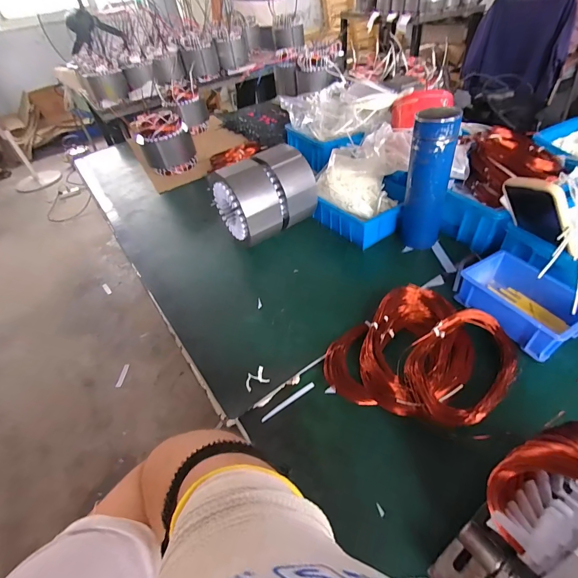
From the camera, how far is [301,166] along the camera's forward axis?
2.029ft

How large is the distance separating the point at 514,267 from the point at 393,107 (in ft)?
1.535

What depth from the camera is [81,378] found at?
1.519 m

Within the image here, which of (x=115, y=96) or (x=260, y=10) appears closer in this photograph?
(x=115, y=96)

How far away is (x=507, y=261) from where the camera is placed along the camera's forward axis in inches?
19.90

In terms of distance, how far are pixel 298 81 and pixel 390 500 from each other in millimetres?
1394

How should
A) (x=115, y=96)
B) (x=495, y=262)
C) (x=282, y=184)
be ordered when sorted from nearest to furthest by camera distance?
(x=495, y=262) < (x=282, y=184) < (x=115, y=96)

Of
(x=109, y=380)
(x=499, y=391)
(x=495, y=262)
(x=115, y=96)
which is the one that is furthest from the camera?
(x=109, y=380)

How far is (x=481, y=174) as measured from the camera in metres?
0.626

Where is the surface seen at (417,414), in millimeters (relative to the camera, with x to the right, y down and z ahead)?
(155, 152, 394)

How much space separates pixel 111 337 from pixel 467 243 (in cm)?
161.8

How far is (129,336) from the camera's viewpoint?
162.2 centimetres

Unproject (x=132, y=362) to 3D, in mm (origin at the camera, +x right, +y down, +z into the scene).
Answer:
(-687, 321, 1433)

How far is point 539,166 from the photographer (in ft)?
1.963

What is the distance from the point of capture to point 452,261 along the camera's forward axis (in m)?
0.555

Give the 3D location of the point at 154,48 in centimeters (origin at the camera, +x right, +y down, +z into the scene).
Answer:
(-60.9, -108.6, 147.2)

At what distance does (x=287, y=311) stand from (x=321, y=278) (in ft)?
0.314

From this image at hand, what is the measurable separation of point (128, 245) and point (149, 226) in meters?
0.096

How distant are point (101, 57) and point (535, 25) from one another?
234.2cm

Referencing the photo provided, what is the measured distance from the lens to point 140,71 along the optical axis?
1414 mm

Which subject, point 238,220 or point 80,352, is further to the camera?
point 80,352

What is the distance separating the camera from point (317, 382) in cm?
43.2

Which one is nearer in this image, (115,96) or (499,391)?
(499,391)
